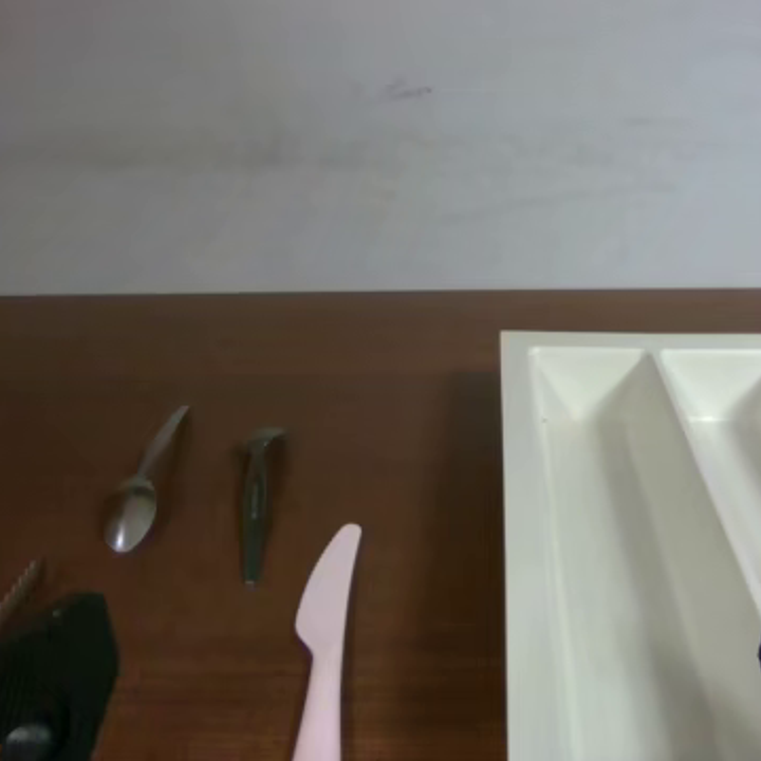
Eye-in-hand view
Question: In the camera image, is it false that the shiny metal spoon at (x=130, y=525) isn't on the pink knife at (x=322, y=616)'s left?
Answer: Yes.

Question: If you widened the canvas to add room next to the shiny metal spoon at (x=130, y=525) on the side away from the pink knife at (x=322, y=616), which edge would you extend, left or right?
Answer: Left.

